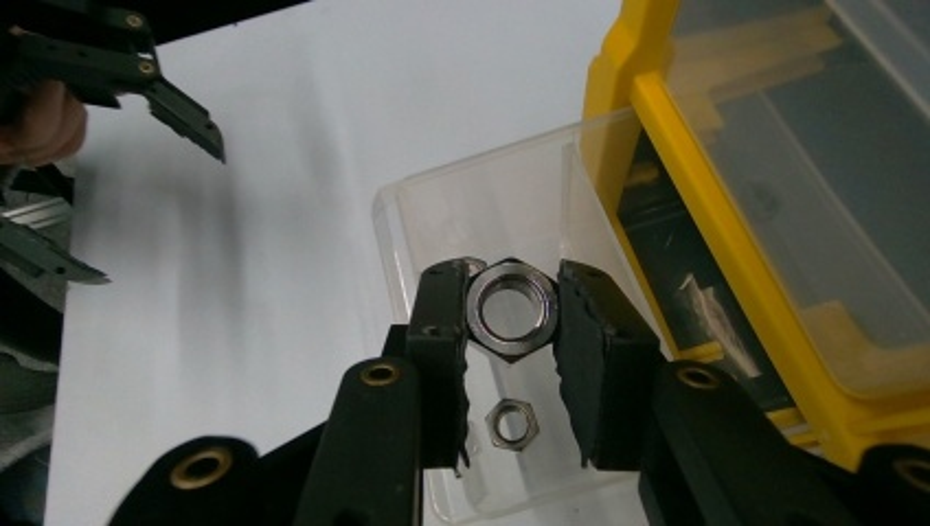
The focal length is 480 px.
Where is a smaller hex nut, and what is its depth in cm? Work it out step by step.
Pixel: (507, 406)
Edge pixels: (504, 399), (520, 449)
Span in the image = √((520 − 504)² + (449 − 399)²) = 52 px
True span ≈ 2.1 cm
Depth = focal length × true span ÷ span in the image = 480 × 2.1 ÷ 52 = 19.4 cm
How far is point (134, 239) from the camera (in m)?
0.31
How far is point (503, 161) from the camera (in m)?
0.18
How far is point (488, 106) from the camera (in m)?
0.33
